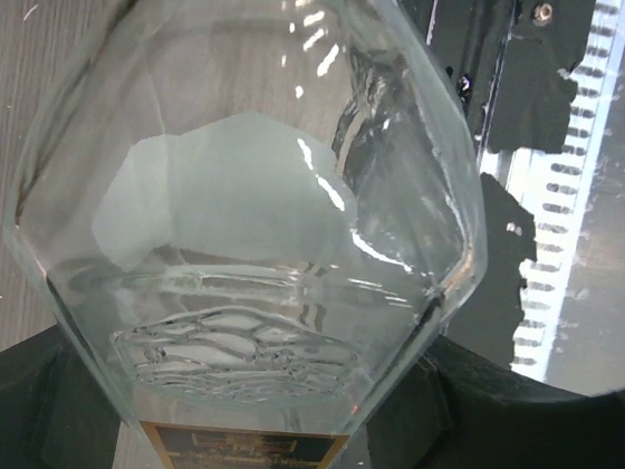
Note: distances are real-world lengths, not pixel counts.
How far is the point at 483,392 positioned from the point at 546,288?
0.243m

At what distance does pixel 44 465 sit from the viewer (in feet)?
0.252

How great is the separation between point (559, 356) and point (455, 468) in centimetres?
25.8

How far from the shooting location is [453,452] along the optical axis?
0.070 meters

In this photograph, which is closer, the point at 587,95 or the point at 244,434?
the point at 244,434

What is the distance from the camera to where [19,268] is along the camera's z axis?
0.230 meters

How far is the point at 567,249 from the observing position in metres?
0.290

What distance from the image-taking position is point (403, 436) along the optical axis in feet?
0.305

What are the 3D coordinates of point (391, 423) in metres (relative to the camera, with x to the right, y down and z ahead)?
(0.016, 0.040, 0.105)

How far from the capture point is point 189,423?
6.3 cm

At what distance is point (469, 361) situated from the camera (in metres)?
0.092

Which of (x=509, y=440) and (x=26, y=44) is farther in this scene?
(x=26, y=44)

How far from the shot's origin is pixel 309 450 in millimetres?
69

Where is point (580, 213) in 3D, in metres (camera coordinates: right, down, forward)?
(0.148, -0.011, 0.289)

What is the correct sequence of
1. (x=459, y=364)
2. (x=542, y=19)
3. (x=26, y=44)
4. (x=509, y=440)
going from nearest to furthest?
1. (x=509, y=440)
2. (x=459, y=364)
3. (x=26, y=44)
4. (x=542, y=19)

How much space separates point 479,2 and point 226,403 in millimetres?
268

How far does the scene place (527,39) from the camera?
0.891 feet

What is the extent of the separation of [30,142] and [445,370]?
22.5cm

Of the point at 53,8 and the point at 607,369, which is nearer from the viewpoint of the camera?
the point at 53,8

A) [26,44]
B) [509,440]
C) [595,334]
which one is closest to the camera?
[509,440]

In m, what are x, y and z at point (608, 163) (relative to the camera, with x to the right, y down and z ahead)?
(0.162, -0.039, 0.289)

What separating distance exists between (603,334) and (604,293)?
0.96 inches

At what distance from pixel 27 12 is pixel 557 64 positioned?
0.275m
